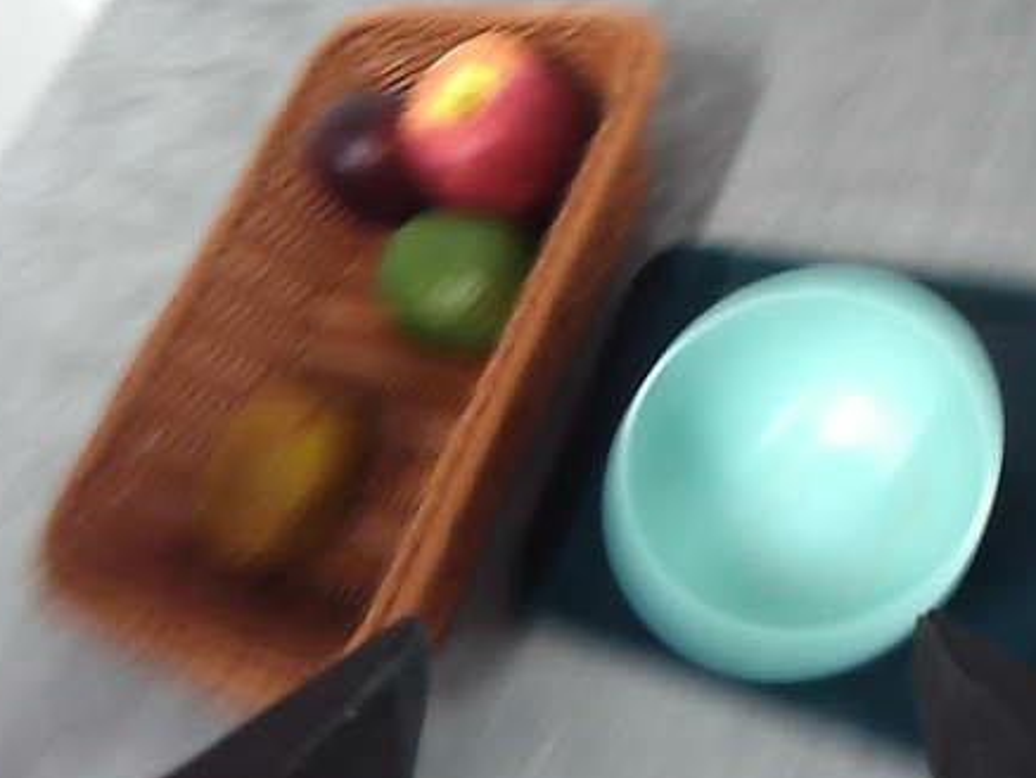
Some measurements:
### Rotate this image 180 degrees: would the brownish-yellow fruit then appear lower than the green fruit at [453, 266]?
no

### Between the brownish-yellow fruit and the green fruit at [453, 266], which has the larger pixel column number, counting from the image's left edge: the green fruit at [453, 266] or the brownish-yellow fruit?
the green fruit

### Pushing the green fruit at [453, 266] away from the brownish-yellow fruit: left or right, camera view?
right

### If I'm setting the brownish-yellow fruit down, will it need more room than the brown wicker basket at [276, 300]?
no

### If the brownish-yellow fruit and the brown wicker basket at [276, 300] were each laid flat in a case, which would need the longer case, the brown wicker basket at [276, 300] or the brownish-yellow fruit?
the brown wicker basket

